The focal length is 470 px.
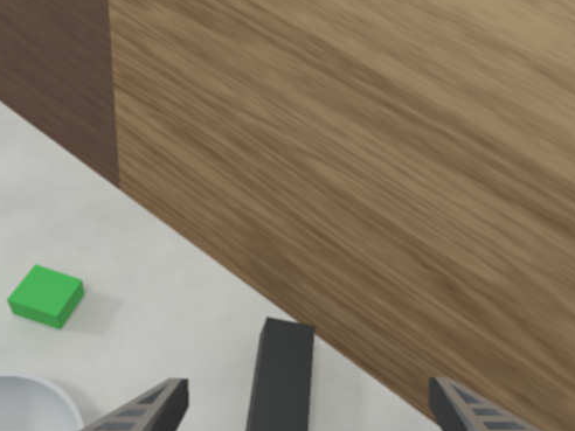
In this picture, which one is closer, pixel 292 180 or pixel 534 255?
pixel 534 255

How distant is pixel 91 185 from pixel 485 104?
0.415 metres

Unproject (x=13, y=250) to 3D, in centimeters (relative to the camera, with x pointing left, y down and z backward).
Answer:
(22.1, 2.9, -38.7)

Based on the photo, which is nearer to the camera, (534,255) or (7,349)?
(7,349)

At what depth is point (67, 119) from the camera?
5.818 ft

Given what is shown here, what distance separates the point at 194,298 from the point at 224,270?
3.9cm

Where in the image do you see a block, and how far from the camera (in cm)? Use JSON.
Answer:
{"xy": [279, 397], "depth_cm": 32.0}

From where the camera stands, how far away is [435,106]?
540 mm

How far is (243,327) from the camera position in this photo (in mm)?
385

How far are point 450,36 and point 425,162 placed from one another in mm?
155

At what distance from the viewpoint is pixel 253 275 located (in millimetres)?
956

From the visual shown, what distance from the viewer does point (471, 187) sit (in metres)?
0.568

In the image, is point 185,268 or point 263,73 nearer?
point 185,268

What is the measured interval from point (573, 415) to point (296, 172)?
1.801 feet

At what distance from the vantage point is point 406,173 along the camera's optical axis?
2.008ft

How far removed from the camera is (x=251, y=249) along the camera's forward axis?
35.79 inches

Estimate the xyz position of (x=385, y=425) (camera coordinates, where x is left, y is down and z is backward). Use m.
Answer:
(-0.076, 0.163, -0.355)

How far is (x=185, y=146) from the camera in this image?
33.65 inches
